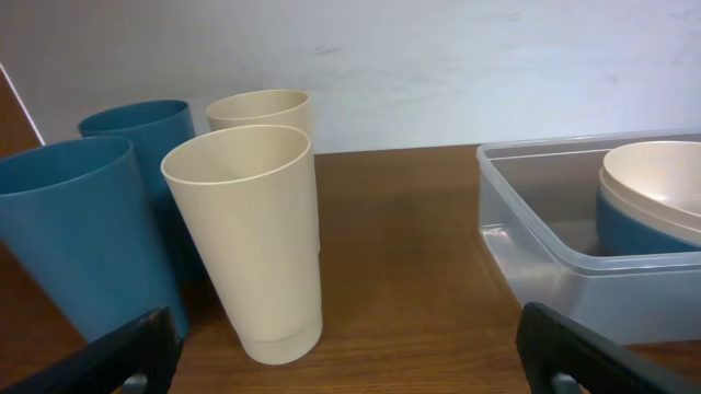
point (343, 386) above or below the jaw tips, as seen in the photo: Below
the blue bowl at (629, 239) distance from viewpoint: 11.5 inches
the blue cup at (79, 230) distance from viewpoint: 8.3 inches
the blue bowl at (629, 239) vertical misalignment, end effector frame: Down by 3.4 inches
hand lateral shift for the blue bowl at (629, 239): Right by 9.1 inches
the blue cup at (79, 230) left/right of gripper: Left
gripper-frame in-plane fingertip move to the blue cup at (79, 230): Left by 6.4 inches, down by 1.5 inches
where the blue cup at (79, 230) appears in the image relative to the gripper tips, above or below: Above
